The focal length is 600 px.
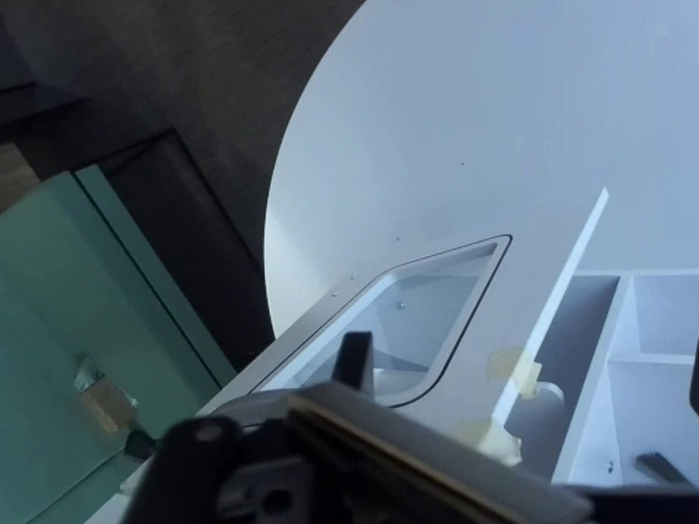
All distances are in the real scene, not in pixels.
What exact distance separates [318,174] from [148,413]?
140.8 centimetres

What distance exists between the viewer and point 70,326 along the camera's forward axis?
1.820 m

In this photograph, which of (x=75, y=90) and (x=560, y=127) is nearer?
(x=560, y=127)

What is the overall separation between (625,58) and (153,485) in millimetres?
467

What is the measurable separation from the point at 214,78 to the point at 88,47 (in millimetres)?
455

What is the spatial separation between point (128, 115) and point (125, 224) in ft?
1.348

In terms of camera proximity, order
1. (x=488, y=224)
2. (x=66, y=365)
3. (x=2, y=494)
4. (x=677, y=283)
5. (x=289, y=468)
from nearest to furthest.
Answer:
(x=289, y=468) < (x=677, y=283) < (x=488, y=224) < (x=2, y=494) < (x=66, y=365)

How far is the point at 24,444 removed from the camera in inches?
70.28

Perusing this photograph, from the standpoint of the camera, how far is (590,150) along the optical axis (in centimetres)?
48.9

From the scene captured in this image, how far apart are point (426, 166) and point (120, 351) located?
140.8 cm

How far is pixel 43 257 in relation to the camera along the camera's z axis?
1.713m

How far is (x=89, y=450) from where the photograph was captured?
6.159 feet

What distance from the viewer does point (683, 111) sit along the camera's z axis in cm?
43.9

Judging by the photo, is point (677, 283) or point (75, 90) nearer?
point (677, 283)

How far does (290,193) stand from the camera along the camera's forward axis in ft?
2.250

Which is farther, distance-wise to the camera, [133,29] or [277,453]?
[133,29]

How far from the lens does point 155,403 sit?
1793 mm

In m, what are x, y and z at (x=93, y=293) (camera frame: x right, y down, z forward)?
(-0.667, 0.083, 1.678)

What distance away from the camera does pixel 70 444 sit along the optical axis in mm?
1851

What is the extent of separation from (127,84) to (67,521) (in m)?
1.261

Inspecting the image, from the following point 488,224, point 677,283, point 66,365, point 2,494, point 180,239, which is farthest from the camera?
point 180,239

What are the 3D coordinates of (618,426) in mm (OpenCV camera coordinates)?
(174, 107, 372)

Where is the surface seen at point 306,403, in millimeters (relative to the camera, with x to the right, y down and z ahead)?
(-7, 25, 106)
